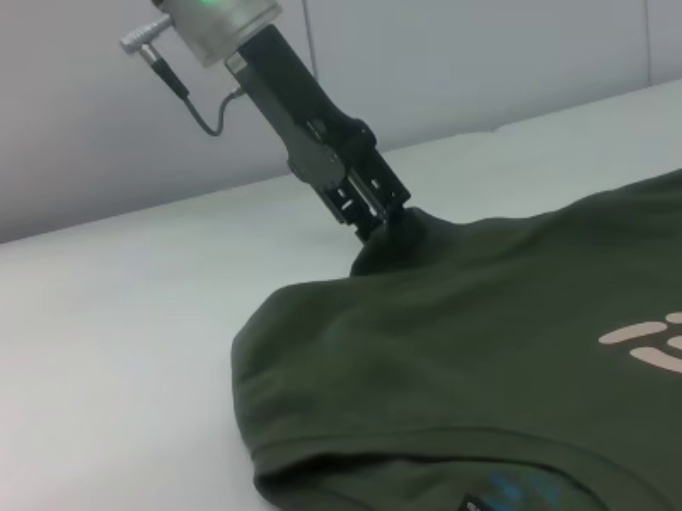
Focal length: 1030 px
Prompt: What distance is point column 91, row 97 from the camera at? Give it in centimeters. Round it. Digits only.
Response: 86

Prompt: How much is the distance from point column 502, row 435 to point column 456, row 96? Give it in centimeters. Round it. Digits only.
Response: 65

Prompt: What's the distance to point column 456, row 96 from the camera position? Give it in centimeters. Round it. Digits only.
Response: 100

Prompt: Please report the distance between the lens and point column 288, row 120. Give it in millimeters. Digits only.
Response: 604

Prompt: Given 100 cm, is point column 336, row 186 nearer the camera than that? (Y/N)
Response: Y

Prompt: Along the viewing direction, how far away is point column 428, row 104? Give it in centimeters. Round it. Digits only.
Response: 99

